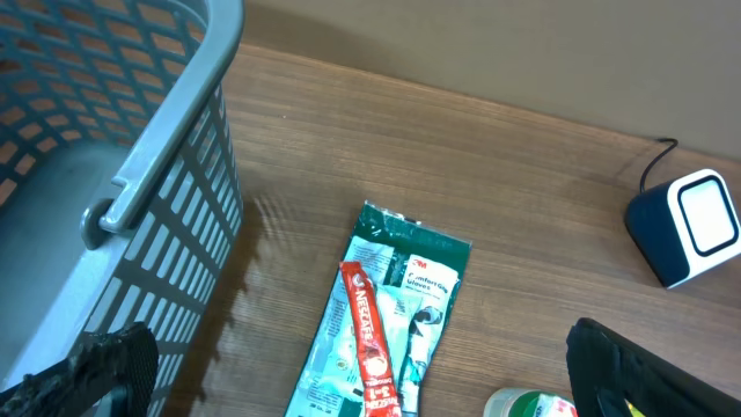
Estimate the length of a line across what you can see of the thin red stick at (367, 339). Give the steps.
Real size ≈ 2.9 cm
Edge pixels: (355, 342), (385, 337)
Apparent size = √((385 − 355)² + (342 − 337)²) = 30 px
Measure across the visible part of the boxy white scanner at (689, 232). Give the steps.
Real size ≈ 10.9 cm
Edge pixels: (665, 183), (708, 270)
Apparent size = √((708 − 665)² + (270 − 183)²) = 97 px
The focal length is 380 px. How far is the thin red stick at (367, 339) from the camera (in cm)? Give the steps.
Distance = focal length × real size ÷ apparent size = 380 × 2.9 ÷ 30 = 36.7 cm
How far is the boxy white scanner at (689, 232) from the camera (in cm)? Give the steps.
Distance = focal length × real size ÷ apparent size = 380 × 10.9 ÷ 97 = 42.7 cm
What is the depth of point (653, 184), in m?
0.527
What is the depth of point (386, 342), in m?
0.367
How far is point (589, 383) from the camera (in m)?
0.085
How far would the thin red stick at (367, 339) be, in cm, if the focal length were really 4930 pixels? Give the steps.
Distance = focal length × real size ÷ apparent size = 4930 × 2.9 ÷ 30 = 476.6 cm
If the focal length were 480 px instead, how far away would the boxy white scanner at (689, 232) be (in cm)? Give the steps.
Distance = focal length × real size ÷ apparent size = 480 × 10.9 ÷ 97 = 53.9 cm
